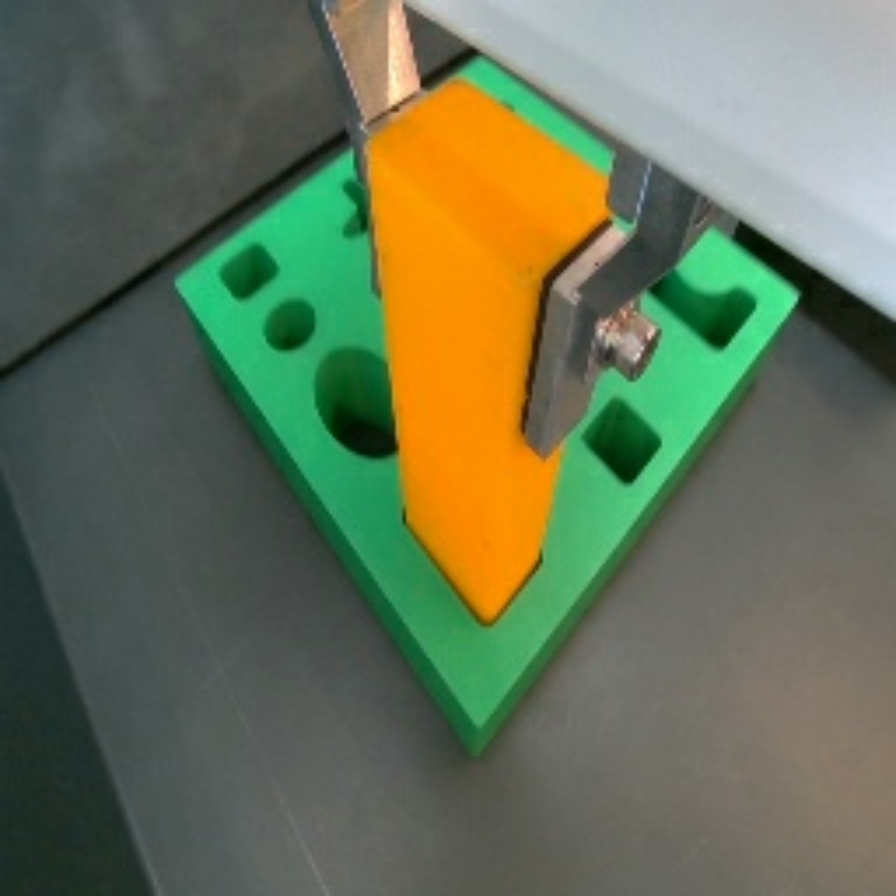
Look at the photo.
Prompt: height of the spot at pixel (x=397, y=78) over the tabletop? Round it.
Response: About 18cm

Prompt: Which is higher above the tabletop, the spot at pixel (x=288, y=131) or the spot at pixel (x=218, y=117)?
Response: The spot at pixel (x=218, y=117)

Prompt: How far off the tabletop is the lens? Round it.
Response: About 25cm

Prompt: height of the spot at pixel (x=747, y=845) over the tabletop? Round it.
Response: About 0cm

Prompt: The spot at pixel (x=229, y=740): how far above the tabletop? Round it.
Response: About 0cm

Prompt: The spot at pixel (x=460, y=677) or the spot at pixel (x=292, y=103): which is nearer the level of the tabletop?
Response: The spot at pixel (x=292, y=103)

